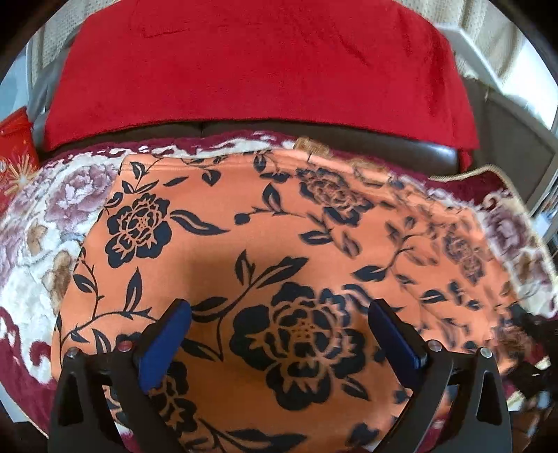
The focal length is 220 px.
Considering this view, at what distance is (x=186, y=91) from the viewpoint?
1.045 ft

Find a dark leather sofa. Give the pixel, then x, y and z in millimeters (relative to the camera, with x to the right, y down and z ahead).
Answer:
(401, 146), at (264, -197, 373)

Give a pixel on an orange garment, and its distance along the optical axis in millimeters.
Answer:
(244, 244), 139 millimeters

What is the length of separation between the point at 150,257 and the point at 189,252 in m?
0.032

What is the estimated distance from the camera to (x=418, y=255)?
0.161 metres

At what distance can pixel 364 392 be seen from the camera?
88 millimetres

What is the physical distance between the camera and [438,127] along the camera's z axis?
0.360 meters

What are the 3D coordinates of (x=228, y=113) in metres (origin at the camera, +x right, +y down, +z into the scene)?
(-0.091, -0.233, 0.342)

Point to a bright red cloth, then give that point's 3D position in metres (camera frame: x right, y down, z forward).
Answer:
[251,59], at (-0.051, -0.350, 0.309)

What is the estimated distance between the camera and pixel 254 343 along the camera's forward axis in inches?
4.04

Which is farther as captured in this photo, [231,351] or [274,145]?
[274,145]

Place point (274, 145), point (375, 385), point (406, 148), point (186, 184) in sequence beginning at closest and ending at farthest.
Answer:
point (375, 385) < point (186, 184) < point (274, 145) < point (406, 148)

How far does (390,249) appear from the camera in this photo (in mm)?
160

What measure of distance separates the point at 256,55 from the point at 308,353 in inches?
18.55

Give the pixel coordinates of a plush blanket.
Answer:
(31, 244)

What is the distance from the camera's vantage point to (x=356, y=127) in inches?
13.98

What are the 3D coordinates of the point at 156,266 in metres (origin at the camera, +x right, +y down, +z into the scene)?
(-0.083, 0.019, 0.130)

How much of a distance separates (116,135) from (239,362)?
19.31 inches

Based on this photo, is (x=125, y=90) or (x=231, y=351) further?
(x=125, y=90)

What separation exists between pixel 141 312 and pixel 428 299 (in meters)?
0.203

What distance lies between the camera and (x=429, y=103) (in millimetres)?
341
